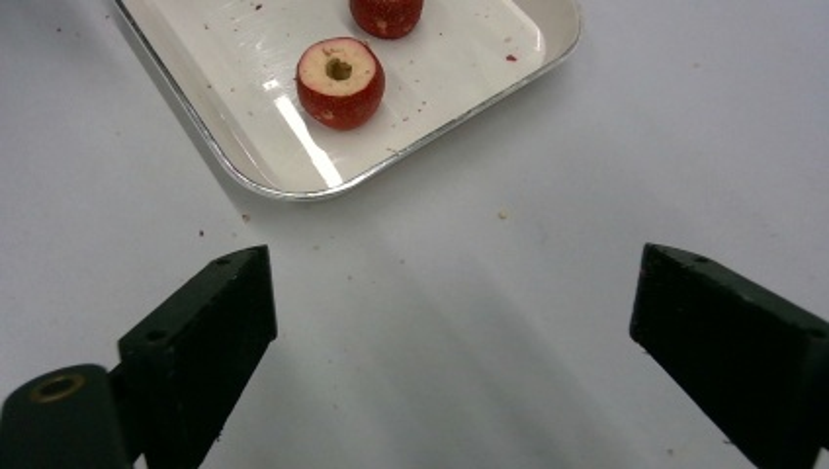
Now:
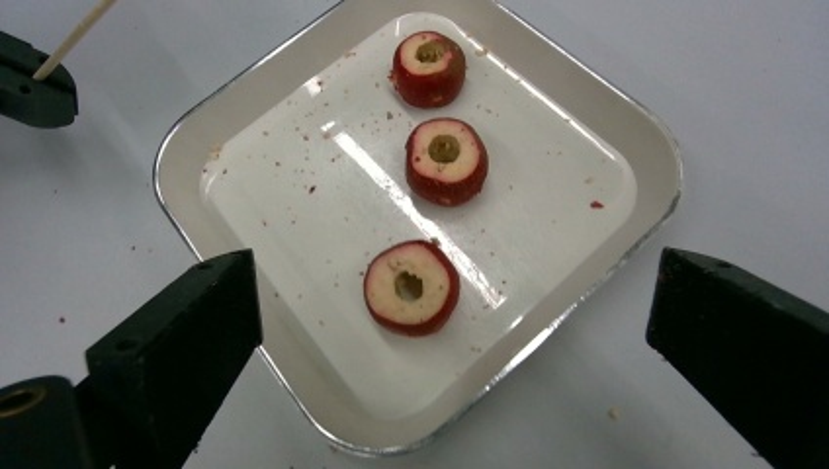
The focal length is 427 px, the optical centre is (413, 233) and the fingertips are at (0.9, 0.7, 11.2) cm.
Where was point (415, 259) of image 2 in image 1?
[347, 49]
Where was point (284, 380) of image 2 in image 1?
[211, 140]
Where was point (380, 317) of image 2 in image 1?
[308, 90]
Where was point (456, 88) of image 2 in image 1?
out of view
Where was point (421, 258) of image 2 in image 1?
[353, 49]
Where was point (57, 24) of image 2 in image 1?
out of view
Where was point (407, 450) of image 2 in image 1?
[324, 198]
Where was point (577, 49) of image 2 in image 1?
out of view
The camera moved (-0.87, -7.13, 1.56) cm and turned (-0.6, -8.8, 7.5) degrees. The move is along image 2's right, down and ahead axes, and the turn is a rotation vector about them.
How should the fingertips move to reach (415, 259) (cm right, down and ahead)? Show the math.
Same point in image 1: (347, 49)
Lens distortion: small
Without the rotation = (347, 49) rotated by (0.6, 8.8, -7.5) degrees = (389, 53)
Disparity in y = 53 - 259 = -206 px
Pixels from centre = 53 - 233 = -180 px
Depth = (focal length × move down - pixels from centre × move ahead) / disparity = (427 × (-7.13) - (-180) × 1.56) / (-206) = (-3044.51 - (-280.8)) / (-206) = -2763.71 / (-206) = 13.4 cm
Right of the camera = (x - centre x) × depth / focal length = (415 - 413) × 13.4 / 427 = 0.1 cm
Down from the camera = (y - centre y) × depth / focal length = (259 - 233) × 13.4 / 427 = 0.8 cm
Offset = (right, down, depth) - fingertips = (0.1, 0.8, 13.4) - (0.9, 0.7, 11.2) = (-0.8, 0.1, 2.2) cm
Between the fingers? no
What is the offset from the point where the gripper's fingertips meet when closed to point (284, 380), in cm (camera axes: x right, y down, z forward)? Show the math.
Same point in image 1: (211, 140)
Lens distortion: small
Without the rotation = (211, 140) rotated by (0.6, 8.8, -7.5) degrees = (276, 162)
Disparity in y = 162 - 380 = -218 px
Pixels from centre = 162 - 233 = -71 px
Depth = (focal length × move down - pixels from centre × move ahead) / disparity = (427 × (-7.13) - (-71) × 1.56) / (-218) = (-3044.51 - (-110.76)) / (-218) = -2933.75 / (-218) = 13.5 cm
Right of the camera = (x - centre x) × depth / focal length = (284 - 413) × 13.5 / 427 = -4.1 cm
Down from the camera = (y - centre y) × depth / focal length = (380 - 233) × 13.5 / 427 = 4.6 cm
Offset = (right, down, depth) - fingertips = (-4.1, 4.6, 13.5) - (0.9, 0.7, 11.2) = (-5.0, 3.9, 2.3) cm
Between the fingers? no
